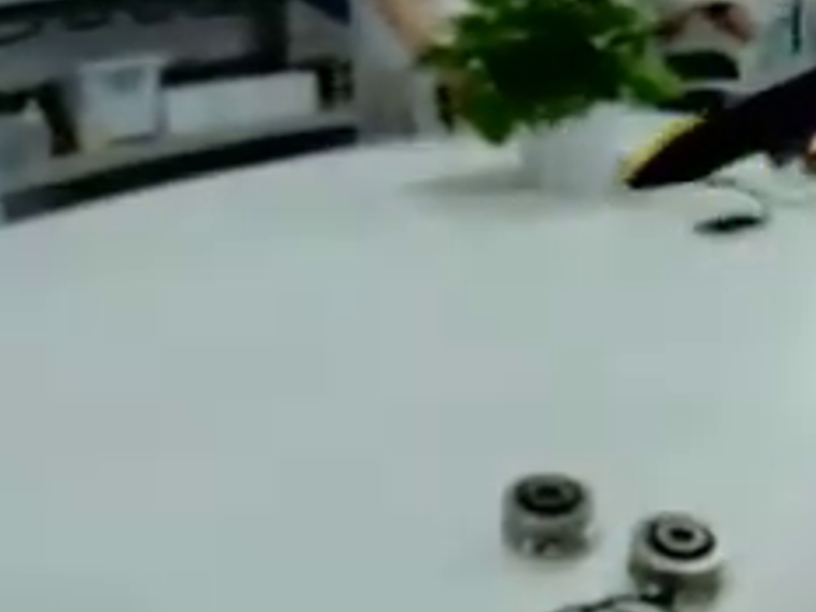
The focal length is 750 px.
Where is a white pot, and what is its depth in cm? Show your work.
Position in the image: (569, 159)
Edges: (526, 177), (622, 143)
Size in pixels = sqrt((622 - 526)^2 + (177 - 143)^2) = 102 px
Actual size: about 14.4 cm
Distance = focal length * actual size / size in pixels = 750 * 14.4 / 102 = 105.9 cm
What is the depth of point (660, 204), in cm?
94.4
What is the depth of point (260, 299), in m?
0.63
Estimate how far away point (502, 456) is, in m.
0.39
